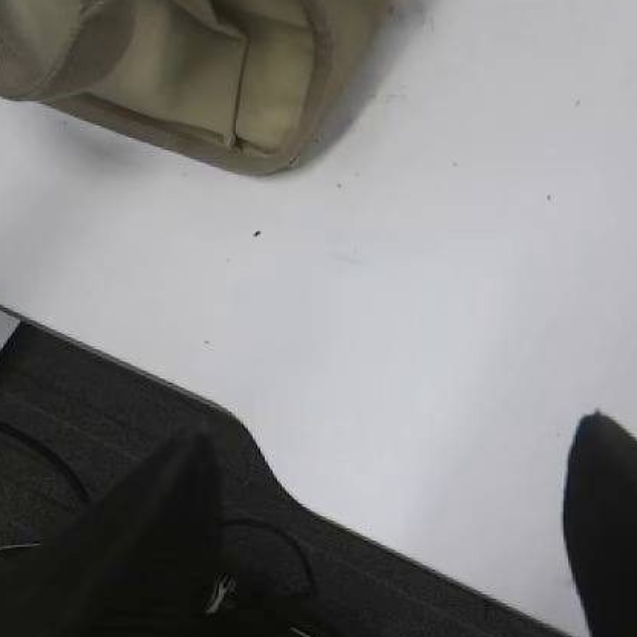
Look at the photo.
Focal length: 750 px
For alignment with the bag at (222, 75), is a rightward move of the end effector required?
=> No
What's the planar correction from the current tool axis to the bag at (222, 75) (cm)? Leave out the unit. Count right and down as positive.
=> [-7.0, -3.6]
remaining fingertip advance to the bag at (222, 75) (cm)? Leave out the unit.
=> 24.7
